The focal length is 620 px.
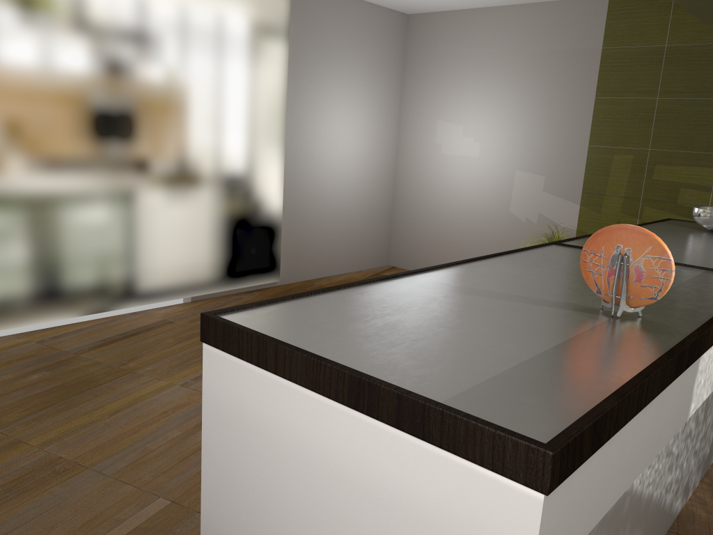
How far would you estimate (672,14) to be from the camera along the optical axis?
4.96 meters

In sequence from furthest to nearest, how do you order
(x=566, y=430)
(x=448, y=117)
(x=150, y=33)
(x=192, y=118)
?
1. (x=448, y=117)
2. (x=192, y=118)
3. (x=150, y=33)
4. (x=566, y=430)

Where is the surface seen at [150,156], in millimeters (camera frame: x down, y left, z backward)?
(-837, 1551, -4654)

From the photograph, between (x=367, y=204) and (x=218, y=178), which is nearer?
(x=218, y=178)

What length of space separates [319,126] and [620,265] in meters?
4.97

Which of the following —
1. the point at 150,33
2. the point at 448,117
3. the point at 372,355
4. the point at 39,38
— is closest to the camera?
the point at 372,355

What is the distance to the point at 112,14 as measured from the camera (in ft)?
13.9

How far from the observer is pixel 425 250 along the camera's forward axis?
269 inches

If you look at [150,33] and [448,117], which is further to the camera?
[448,117]

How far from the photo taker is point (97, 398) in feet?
10.8

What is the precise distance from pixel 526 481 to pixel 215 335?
0.59m

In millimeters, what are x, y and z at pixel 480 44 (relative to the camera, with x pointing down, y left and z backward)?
(-2199, -1222, -6104)

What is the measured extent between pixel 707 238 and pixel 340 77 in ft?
13.7

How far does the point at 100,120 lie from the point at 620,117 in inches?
165

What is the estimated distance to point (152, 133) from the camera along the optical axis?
4.63 meters

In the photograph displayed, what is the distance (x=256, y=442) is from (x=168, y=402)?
8.01 ft

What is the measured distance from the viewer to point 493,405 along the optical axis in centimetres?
81

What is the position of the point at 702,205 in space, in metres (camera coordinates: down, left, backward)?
(-0.50, -2.79, -4.98)

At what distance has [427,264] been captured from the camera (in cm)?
683

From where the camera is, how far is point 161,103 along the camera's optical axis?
4636 millimetres

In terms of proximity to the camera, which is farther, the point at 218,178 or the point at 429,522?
the point at 218,178

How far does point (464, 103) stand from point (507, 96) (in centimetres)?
48

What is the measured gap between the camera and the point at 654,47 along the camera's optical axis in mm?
5073
